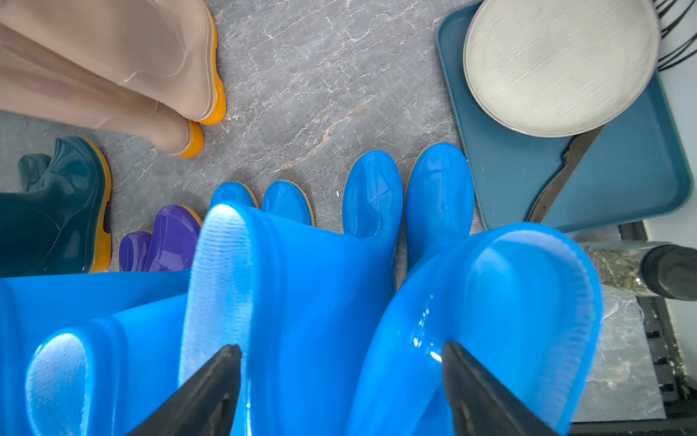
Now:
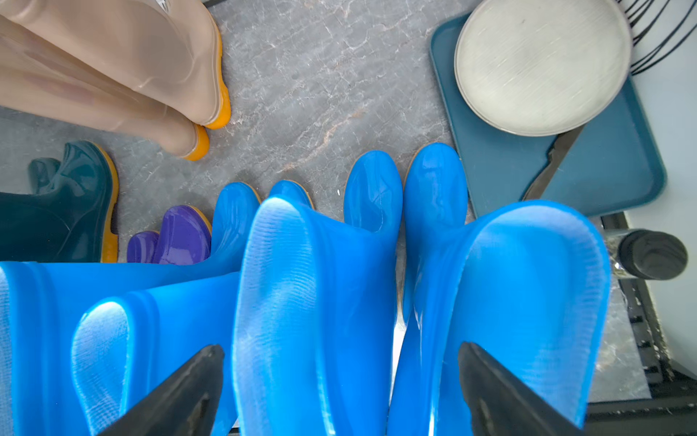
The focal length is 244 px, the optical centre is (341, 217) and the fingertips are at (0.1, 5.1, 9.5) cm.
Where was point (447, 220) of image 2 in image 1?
[451, 228]
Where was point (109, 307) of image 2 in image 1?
[68, 338]
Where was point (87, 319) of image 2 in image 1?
[43, 351]
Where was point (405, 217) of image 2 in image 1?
[406, 221]
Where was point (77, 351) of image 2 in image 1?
[32, 387]
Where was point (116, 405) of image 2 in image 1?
out of view
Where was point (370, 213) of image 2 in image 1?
[367, 217]
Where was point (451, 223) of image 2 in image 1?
[455, 231]
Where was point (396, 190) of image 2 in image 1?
[397, 193]
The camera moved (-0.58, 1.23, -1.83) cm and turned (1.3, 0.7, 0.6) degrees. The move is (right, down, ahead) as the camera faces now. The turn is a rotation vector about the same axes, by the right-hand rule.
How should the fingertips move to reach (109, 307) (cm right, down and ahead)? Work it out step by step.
Same point in image 1: (68, 338)
Lens distortion: small
Without the rotation = (68, 338) rotated by (-1.3, -0.7, -0.6) degrees = (59, 350)
Disparity in x = 59 − 109 = -50 px
Pixels from centre = 59 − 341 = -282 px
Depth = (focal length × move right − pixels from centre × move ahead) ÷ disparity = (244 × (-0.58) − (-282) × (-1.83)) ÷ (-50) = (-141.52 − 516.06) ÷ (-50) = -657.58 ÷ (-50) = 13.2 cm
Right of the camera ≈ -12.6 cm
Down from the camera ≈ 4.6 cm
Offset = (right, down, depth) − fingertips = (-12.6, 4.6, 13.2) − (0.1, 5.1, 9.5) = (-12.7, -0.5, 3.7) cm
Would the fingertips close on that exact spot? no
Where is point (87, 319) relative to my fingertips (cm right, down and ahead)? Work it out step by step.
Same point in image 1: (43, 351)
Lens distortion: small
Without the rotation = (43, 351) rotated by (-1.3, -0.7, -0.6) degrees = (33, 364)
Disparity in x = 33 − 87 = -54 px
Pixels from centre = 33 − 341 = -308 px
Depth = (focal length × move right − pixels from centre × move ahead) ÷ disparity = (244 × (-0.58) − (-308) × (-1.83)) ÷ (-54) = (-141.52 − 563.64) ÷ (-54) = -705.16 ÷ (-54) = 13.1 cm
Right of the camera ≈ -13.7 cm
Down from the camera ≈ 5.1 cm
Offset = (right, down, depth) − fingertips = (-13.7, 5.1, 13.1) − (0.1, 5.1, 9.5) = (-13.8, 0.0, 3.6) cm
Would the fingertips close on that exact spot? no
